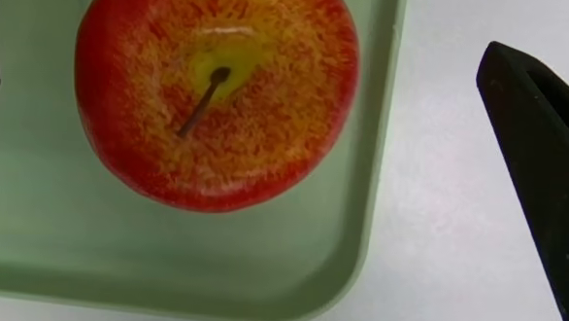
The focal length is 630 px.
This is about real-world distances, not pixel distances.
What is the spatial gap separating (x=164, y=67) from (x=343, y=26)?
4.5 centimetres

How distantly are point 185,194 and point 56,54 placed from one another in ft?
0.291

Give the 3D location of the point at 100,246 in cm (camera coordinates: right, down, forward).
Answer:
(-7.0, 3.3, 23.8)

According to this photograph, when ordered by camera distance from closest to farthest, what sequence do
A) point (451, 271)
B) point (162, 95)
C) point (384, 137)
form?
point (162, 95) < point (384, 137) < point (451, 271)

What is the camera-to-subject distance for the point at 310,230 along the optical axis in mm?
242

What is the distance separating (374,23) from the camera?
0.219 m

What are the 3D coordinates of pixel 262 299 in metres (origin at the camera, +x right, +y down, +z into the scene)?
(-0.009, 0.052, 0.249)

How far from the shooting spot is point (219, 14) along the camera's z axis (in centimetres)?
14.7

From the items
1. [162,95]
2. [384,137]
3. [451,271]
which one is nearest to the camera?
[162,95]

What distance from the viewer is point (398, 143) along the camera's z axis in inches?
9.28

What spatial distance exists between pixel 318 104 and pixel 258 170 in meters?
0.022

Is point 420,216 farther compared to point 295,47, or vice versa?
point 420,216

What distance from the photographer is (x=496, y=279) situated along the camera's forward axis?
0.256 metres

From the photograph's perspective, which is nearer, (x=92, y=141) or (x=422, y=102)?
(x=92, y=141)

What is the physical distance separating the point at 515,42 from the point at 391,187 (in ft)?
0.215

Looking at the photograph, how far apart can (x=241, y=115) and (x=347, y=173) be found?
0.087 metres

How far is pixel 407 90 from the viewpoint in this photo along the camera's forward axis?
23.0 cm

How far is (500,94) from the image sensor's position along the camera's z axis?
11.9 cm

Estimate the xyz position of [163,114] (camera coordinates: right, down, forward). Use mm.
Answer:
(-30, -11, 151)

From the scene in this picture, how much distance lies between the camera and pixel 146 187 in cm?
16.1

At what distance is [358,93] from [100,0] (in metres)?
0.105

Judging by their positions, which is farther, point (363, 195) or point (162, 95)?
point (363, 195)

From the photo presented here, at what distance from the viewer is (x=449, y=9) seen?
0.222 metres
